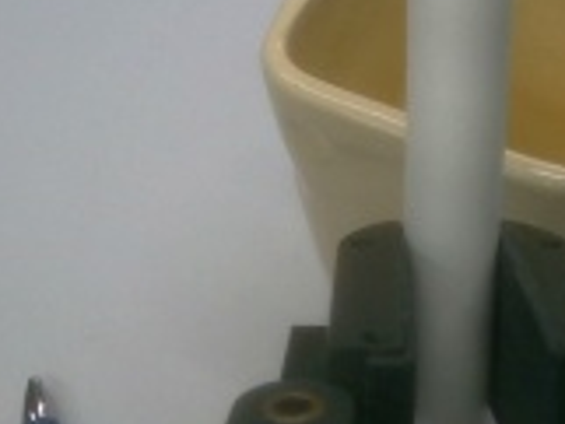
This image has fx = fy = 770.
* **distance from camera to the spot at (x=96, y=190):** 291 mm
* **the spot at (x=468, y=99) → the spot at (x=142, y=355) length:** 185 mm
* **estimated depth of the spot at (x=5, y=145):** 315 mm
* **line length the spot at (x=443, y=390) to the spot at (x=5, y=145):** 261 mm
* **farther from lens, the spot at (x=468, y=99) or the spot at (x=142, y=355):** the spot at (x=142, y=355)
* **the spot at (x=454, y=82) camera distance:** 86 mm
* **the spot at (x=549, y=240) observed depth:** 90 mm
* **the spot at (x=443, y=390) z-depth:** 92 mm
